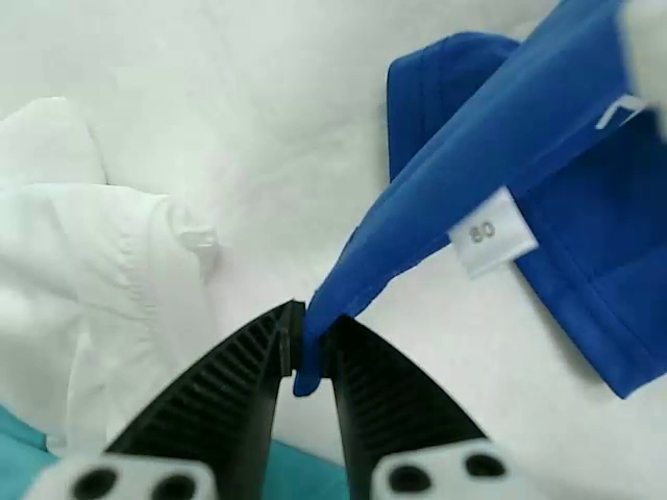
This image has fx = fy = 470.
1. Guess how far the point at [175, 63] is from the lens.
Approx. 20.8 cm
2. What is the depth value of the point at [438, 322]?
Approx. 20.6 cm
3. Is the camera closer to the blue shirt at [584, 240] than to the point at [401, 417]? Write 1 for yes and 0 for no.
0
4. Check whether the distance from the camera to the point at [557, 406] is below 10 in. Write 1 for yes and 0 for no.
1
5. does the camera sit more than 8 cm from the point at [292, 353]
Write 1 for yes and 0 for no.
1
